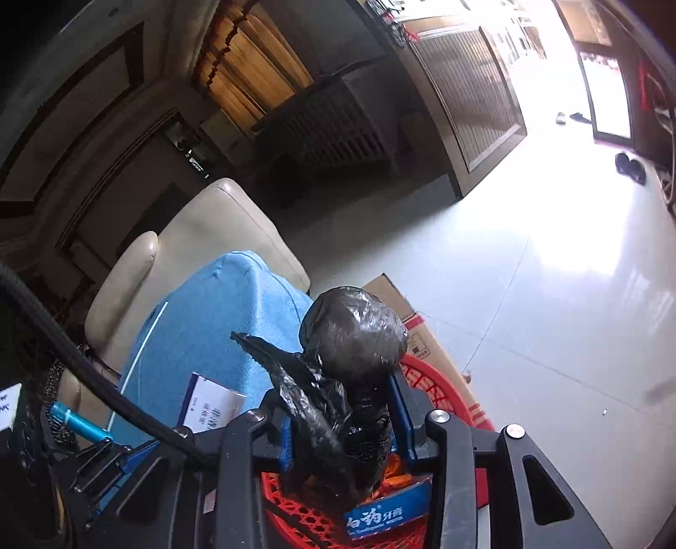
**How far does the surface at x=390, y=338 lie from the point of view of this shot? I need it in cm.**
10.8 centimetres

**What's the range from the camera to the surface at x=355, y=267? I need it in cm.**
135.9 centimetres

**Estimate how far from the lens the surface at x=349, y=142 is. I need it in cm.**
170.7 centimetres

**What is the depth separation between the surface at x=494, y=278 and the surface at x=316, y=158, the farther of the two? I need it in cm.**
133.4 centimetres

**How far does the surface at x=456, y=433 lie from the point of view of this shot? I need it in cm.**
6.7 centimetres

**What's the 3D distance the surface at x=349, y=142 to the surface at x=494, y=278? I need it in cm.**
148.5 centimetres

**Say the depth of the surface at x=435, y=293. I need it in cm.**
97.8 centimetres

